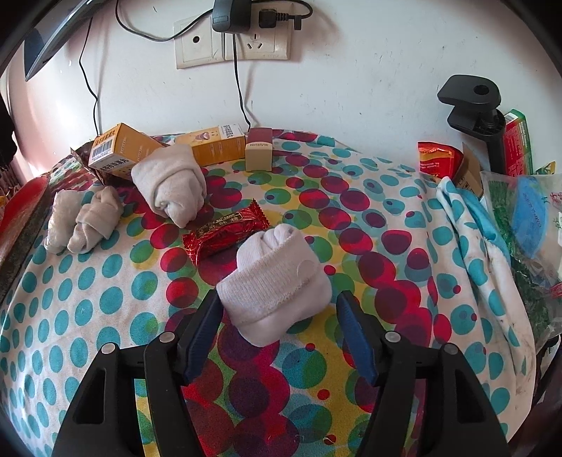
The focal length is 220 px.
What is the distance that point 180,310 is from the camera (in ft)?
0.41

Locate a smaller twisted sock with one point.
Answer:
(88, 221)

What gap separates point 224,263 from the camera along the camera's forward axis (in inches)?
5.96

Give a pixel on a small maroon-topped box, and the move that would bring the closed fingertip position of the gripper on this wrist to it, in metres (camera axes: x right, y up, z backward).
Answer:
[259,153], offset (-0.022, 0.125, -0.080)

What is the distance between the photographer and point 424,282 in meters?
0.13

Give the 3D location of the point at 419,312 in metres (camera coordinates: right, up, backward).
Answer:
(0.092, -0.049, -0.115)

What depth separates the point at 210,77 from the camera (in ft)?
0.77

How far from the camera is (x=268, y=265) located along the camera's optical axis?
0.10 metres

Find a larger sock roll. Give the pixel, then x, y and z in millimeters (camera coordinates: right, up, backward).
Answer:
(172, 183), at (-79, 41, -143)

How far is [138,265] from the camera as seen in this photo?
5.77 inches

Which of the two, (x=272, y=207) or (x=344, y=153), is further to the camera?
(x=344, y=153)

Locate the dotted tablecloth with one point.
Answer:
[88, 316]

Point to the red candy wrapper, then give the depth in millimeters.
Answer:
(225, 232), 149 millimeters

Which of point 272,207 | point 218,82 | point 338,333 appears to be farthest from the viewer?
point 218,82

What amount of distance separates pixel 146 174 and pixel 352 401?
217mm

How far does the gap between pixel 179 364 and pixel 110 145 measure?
6.95 inches

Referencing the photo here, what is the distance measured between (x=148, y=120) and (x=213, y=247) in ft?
1.11

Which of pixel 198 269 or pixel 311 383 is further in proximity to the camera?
pixel 198 269

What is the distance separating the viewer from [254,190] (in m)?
0.21

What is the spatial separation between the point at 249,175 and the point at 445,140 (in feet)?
0.89

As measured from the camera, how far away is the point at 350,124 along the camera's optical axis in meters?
0.25

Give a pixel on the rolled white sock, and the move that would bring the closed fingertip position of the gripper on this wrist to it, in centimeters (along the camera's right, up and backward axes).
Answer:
[276, 281], offset (-0.3, 1.7, 3.4)

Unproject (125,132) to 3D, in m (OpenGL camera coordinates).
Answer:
(-0.131, 0.091, -0.131)
